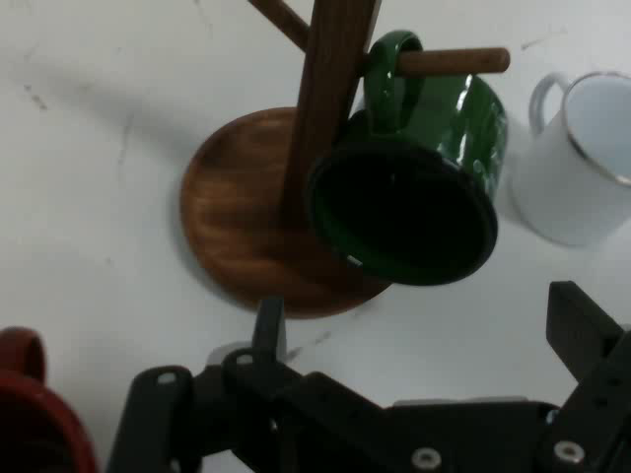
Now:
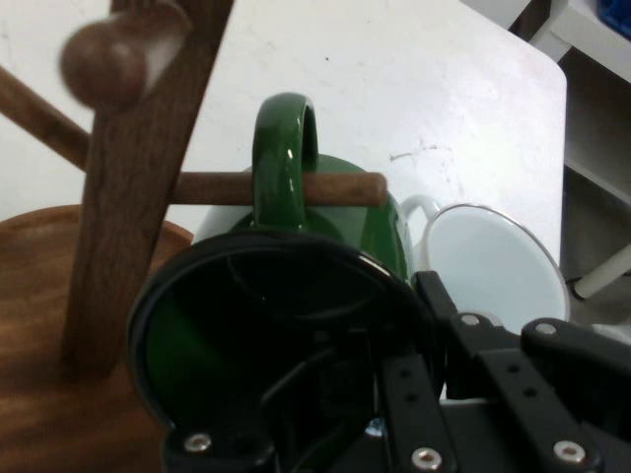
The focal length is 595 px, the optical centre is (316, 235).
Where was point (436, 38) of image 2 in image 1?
out of view
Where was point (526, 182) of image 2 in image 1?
out of view
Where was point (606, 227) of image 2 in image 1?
out of view
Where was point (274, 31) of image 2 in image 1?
out of view
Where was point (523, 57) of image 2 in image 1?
out of view
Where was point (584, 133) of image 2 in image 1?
out of view
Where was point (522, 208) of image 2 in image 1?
out of view
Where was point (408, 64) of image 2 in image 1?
out of view
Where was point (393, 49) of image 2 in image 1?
out of view
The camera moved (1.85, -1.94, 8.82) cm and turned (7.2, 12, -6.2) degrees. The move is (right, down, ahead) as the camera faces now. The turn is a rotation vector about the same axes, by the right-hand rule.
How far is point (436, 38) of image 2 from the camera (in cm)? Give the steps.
Same point in image 1: out of view, so can't triangulate
Depth by eye ~ 54.9 cm
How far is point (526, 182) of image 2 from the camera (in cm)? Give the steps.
Same point in image 1: out of view, so can't triangulate
Depth by eye ~ 48.6 cm
